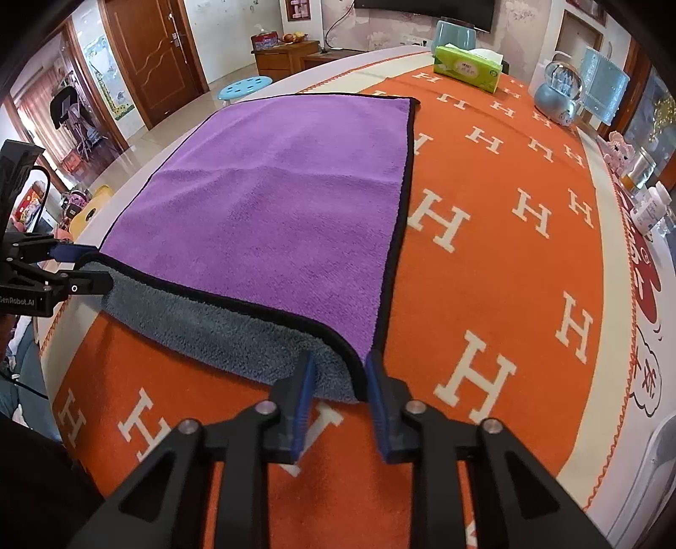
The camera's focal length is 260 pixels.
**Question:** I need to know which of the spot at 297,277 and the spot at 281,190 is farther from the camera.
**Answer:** spot at 281,190

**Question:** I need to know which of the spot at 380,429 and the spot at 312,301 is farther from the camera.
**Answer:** spot at 312,301

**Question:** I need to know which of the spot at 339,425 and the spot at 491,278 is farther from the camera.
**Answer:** spot at 491,278

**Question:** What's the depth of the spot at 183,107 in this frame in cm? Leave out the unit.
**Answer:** 203.5

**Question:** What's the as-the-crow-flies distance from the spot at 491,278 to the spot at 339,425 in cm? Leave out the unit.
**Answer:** 14.0

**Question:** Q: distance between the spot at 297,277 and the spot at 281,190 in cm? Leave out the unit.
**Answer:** 8.3

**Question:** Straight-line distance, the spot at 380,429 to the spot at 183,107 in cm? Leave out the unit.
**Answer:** 346.4

